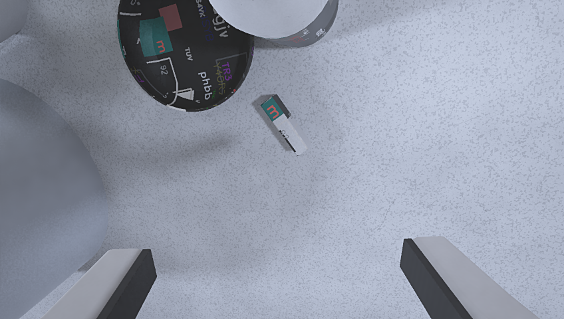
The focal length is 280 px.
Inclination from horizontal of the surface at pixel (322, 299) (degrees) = 0
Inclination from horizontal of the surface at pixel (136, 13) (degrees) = 57
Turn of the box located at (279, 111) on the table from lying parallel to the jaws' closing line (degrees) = 55
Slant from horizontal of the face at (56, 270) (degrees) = 88
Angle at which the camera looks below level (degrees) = 68
